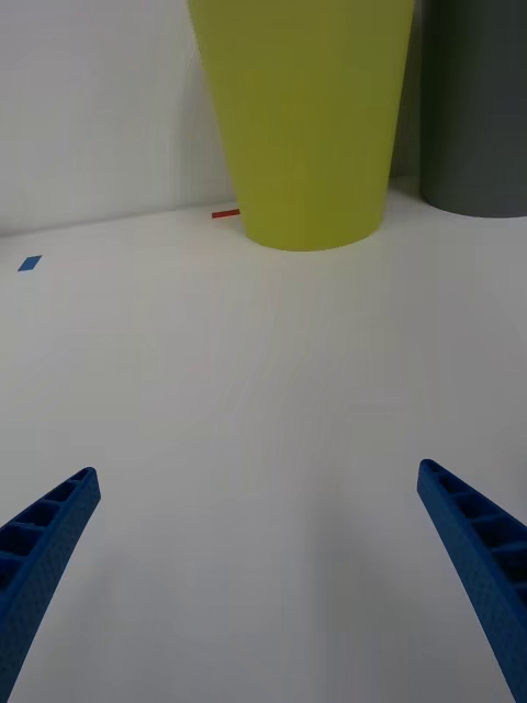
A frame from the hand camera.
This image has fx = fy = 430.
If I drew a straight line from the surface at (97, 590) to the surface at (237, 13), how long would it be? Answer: The distance is about 38.0 cm.
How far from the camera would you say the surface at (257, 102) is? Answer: I'd estimate 35.3 cm.
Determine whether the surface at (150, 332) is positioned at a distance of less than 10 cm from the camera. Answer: no
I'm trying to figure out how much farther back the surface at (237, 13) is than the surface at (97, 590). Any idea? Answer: Looks like 10.9 cm.
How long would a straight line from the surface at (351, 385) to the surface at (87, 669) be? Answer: That's roughly 20.2 cm.
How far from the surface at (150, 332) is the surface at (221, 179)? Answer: roughly 28.6 cm
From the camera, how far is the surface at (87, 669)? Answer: Looks like 17.7 cm.
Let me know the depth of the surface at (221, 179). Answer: 55.3 cm or so.
